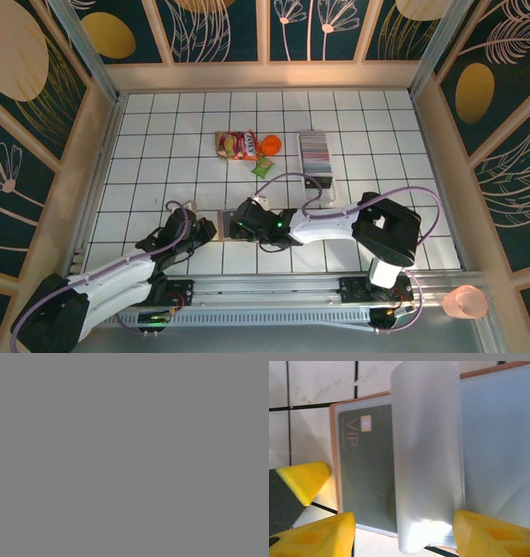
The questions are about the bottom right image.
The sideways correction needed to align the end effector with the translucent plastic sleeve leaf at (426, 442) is 0.5 inches to the right.
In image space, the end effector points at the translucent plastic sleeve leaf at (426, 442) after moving up.
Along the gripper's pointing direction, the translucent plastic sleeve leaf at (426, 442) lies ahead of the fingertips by 0.4 inches.
